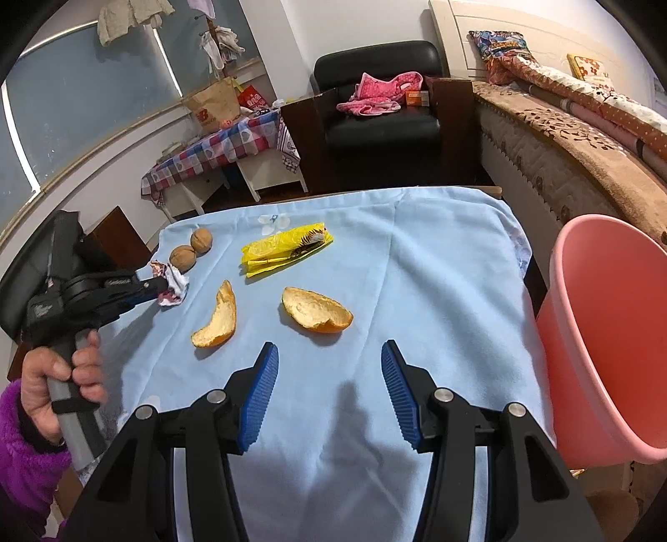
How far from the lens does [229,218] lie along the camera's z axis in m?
0.339

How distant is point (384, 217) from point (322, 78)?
1.603 metres

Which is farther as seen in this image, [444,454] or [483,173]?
[483,173]

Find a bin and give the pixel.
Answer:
[609,334]

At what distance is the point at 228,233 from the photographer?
1.081ft

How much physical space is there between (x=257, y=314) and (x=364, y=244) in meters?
0.119

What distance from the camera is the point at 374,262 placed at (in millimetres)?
224

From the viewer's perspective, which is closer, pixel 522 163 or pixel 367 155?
pixel 522 163

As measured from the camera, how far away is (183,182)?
58.83 inches

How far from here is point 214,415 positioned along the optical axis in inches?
2.61

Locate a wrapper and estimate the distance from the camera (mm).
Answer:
[286,249], 247 mm

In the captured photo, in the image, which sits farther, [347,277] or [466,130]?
[466,130]

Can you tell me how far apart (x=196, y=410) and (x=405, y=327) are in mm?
145

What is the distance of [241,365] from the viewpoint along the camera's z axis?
188 millimetres

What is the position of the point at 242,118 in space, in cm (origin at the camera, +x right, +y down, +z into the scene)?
(-58.1, -106.6, 133.8)

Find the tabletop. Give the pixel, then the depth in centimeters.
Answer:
(438,267), 19.6 centimeters

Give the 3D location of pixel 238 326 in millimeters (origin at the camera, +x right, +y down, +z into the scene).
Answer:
(-84, 39, 218)

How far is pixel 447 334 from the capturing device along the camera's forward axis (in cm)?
15.9

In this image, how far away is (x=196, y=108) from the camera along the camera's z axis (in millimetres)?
1261

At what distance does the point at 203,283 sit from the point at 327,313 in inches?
6.85
